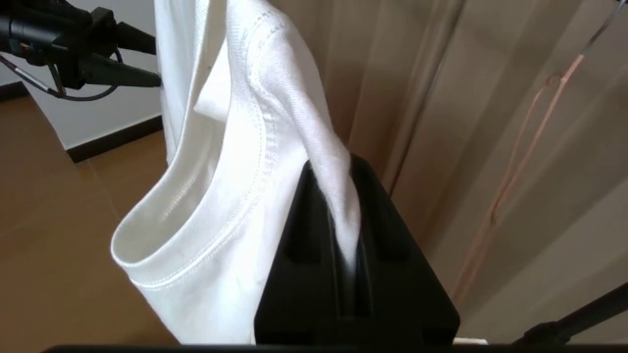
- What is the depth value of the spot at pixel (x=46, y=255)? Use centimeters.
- The spot at pixel (x=46, y=255) sits about 119.3 centimeters away.
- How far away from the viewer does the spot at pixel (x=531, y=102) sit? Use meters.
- The spot at pixel (x=531, y=102) sits about 0.634 meters away.
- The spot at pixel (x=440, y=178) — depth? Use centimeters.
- I'd estimate 91.2 centimeters.
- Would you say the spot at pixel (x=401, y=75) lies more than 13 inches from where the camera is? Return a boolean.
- true
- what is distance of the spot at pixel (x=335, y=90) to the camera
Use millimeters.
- Looks like 1049 millimeters.
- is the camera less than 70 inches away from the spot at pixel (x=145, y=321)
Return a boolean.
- true
